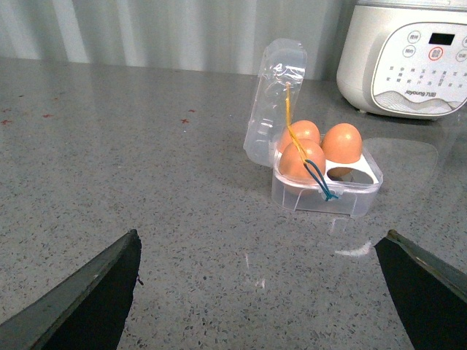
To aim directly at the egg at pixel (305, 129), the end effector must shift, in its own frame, down.
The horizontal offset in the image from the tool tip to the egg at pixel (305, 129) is 62 millimetres right.
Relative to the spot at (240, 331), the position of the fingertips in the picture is higher.
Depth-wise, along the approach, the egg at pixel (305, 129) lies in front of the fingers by 194 millimetres.
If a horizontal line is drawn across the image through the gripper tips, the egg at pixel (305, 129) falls above it.
